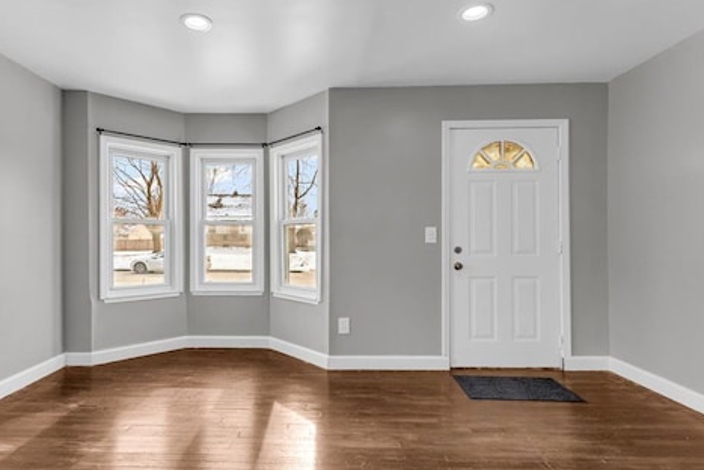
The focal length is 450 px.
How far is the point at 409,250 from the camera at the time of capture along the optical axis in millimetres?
3872

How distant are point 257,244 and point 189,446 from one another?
94.8 inches

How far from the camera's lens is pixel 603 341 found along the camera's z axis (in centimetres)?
395

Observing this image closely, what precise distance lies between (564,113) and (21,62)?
4310 mm

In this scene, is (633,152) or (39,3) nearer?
(39,3)

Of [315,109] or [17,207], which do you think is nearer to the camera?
[17,207]

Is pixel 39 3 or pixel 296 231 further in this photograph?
pixel 296 231

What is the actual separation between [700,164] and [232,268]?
3819 millimetres

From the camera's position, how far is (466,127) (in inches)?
154

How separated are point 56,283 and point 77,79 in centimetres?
173

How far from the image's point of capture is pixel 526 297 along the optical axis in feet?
13.0

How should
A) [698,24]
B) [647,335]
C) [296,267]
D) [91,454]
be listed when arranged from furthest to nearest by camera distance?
[296,267] > [647,335] > [698,24] > [91,454]

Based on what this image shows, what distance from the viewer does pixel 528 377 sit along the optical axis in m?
3.71

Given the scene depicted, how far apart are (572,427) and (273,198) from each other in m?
3.05

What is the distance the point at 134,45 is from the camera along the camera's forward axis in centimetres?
287

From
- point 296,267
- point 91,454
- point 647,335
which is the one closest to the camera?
point 91,454

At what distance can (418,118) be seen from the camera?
153 inches

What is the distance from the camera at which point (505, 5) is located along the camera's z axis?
2599 mm

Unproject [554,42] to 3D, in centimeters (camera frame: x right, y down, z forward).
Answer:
(132, -128, 313)

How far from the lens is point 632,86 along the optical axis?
370 cm

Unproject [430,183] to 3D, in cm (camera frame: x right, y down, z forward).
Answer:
(65, -44, 389)

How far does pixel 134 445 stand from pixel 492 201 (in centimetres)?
322

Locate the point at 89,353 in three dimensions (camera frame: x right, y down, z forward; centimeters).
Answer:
(-231, 104, 370)
